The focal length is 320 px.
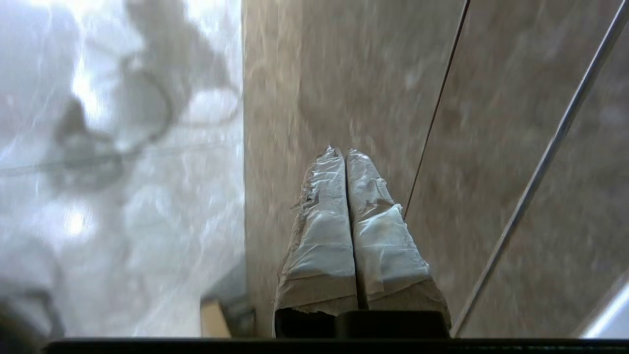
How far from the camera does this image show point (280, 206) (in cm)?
55.6

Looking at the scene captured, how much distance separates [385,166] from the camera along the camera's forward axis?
1.019 ft

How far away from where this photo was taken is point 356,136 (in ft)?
1.12

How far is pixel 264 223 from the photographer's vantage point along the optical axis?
639mm

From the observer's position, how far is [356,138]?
342 mm
